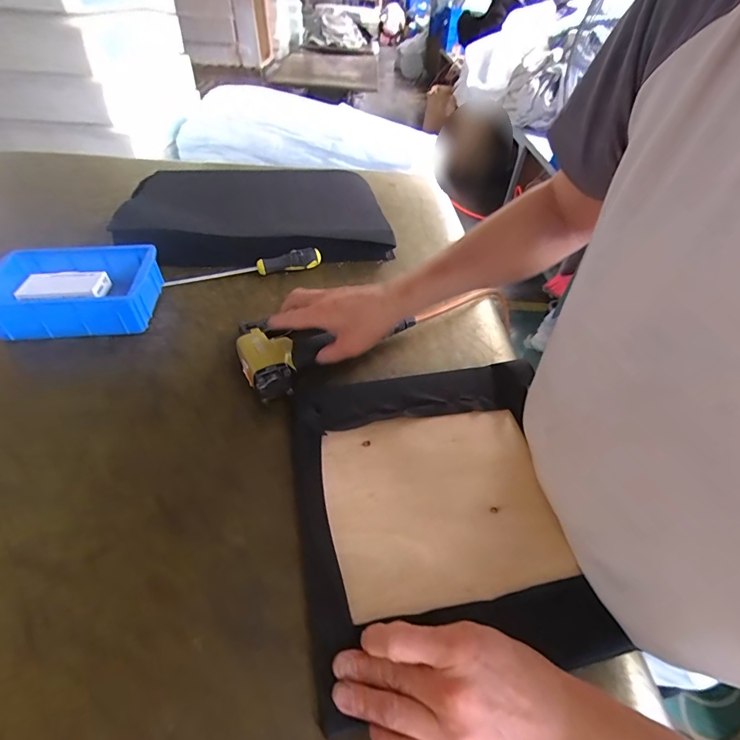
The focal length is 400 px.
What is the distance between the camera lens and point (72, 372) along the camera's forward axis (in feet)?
1.595

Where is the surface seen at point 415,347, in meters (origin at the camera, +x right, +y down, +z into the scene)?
(0.066, -0.032, 0.577)

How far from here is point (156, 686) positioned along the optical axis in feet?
0.949

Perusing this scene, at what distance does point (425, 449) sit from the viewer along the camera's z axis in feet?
1.461

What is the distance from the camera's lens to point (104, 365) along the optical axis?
50.2 cm

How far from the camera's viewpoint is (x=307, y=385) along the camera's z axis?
49.5 centimetres

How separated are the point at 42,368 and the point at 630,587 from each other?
649 millimetres

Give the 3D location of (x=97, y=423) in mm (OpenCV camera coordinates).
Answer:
(-308, 60, 449)

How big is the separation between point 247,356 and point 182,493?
0.558 ft

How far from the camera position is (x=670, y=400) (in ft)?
0.767

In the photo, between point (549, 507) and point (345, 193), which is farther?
point (345, 193)

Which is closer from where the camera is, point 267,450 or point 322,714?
point 322,714

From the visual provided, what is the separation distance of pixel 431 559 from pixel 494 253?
31.5 centimetres

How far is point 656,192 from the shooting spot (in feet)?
0.739

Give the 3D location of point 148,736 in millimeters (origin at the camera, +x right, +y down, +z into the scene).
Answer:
(-151, 250, 271)

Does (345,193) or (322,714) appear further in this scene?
(345,193)

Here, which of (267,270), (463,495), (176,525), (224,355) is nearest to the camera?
(176,525)

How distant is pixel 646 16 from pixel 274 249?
0.540 m

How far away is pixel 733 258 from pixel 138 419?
20.70 inches

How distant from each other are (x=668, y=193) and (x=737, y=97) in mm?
45

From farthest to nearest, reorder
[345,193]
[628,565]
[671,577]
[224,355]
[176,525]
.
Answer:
[345,193]
[224,355]
[176,525]
[628,565]
[671,577]

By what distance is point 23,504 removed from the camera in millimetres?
371

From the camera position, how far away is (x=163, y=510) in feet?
1.243
